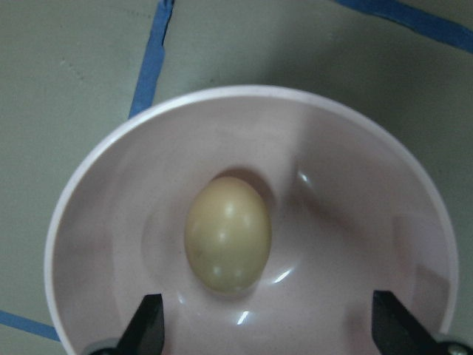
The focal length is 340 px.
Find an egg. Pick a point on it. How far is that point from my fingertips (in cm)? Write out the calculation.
Where the fingertips would meet: pixel (265, 301), depth ≈ 16.0 cm
Egg: pixel (227, 238), depth ≈ 15.6 cm
Ahead = object depth - fingertip depth = 15.6 - 16.0 = -0.4 cm
Right of the fingertips ≈ -1.8 cm
Down from the fingertips ≈ -3.0 cm
Straight-line distance = √(ahead² + right² + down²) = √((-0.4)² + (-1.8)² + (-3.0)²) = 3.5 cm
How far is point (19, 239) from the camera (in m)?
0.200
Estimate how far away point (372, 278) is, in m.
0.157
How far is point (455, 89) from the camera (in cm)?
17.2
